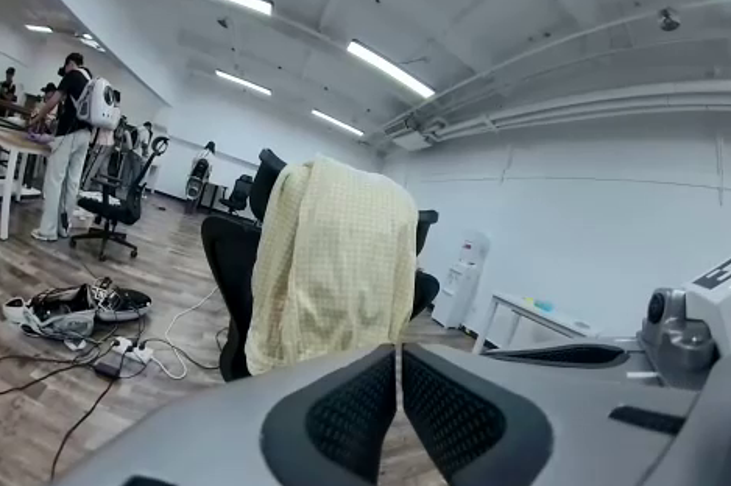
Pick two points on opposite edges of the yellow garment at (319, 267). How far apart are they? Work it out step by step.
Real size ≈ 18.3 cm
Endpoints: (256, 261), (414, 278)
Size in the image = sqrt((414 - 256)^2 + (278 - 261)^2) = 159 px
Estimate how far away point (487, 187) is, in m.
3.218
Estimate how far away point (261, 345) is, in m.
0.241
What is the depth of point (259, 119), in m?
4.650
